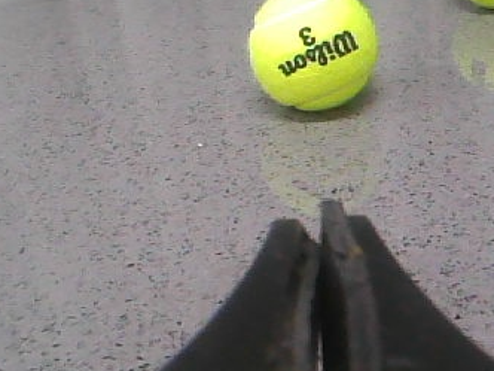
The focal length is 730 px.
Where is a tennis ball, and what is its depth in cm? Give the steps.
Position in the image: (313, 42)
Edge pixels: (249, 45), (377, 45)
Apparent size = 377 - 249 = 128 px
Physical size ~ 6.5 cm
Depth = focal length * physical size / apparent size = 730 * 6.5 / 128 = 37.1 cm
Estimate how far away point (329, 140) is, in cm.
35.4
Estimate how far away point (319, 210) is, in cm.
29.6
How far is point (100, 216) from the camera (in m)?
0.305
